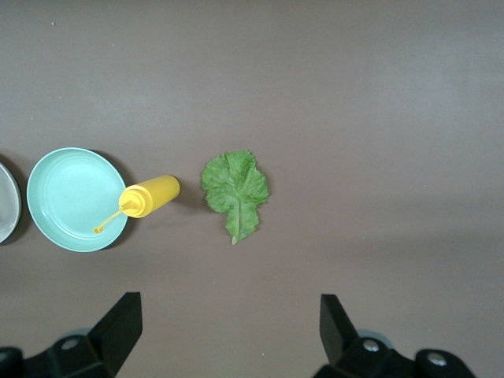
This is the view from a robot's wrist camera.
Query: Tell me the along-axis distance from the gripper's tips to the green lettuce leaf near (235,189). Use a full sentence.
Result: Along the gripper's pointing direction, the green lettuce leaf near (235,189) lies ahead of the fingertips by 15.2 in.
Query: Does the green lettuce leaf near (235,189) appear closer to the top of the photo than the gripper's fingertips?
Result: Yes.
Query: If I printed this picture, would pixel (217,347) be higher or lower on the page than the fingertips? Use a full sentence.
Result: Pixel (217,347) is lower in the picture.
